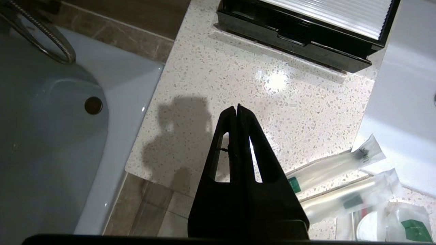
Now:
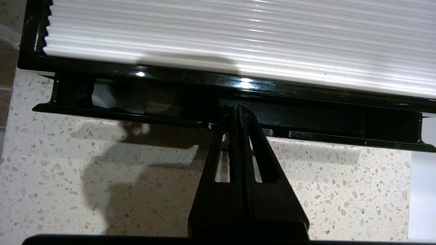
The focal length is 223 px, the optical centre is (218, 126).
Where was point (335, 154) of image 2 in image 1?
[331, 76]
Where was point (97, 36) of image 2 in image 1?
out of view
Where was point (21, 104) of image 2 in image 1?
[189, 17]
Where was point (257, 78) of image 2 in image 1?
[303, 16]
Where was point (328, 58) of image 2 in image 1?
[334, 14]
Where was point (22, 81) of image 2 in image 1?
[192, 7]
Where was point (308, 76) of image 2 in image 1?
[323, 19]
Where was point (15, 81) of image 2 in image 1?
[189, 6]
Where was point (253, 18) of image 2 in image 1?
out of view
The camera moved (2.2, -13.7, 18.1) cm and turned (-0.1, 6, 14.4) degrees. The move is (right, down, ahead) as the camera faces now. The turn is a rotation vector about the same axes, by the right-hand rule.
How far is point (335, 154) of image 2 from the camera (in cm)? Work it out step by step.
Match in image 1: (331, 76)
Lens distortion: small
Corrected for the turn = (331, 76) rotated by (0.1, -6, -14.4) degrees = (288, 55)
Parallax in y = 55 - 154 = -99 px
Pixels from centre = 55 - 126 = -71 px
Depth = (focal length × move down - pixels from centre × move ahead) / parallax = (223 × (-13.7) - (-71) × 18.1) / (-99) = (-3055.1 - (-1285.1)) / (-99) = -1770 / (-99) = 17.9 cm
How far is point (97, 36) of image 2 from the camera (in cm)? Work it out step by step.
Match in image 1: out of view, so can't triangulate
Estimated depth ≈ 10.3 cm
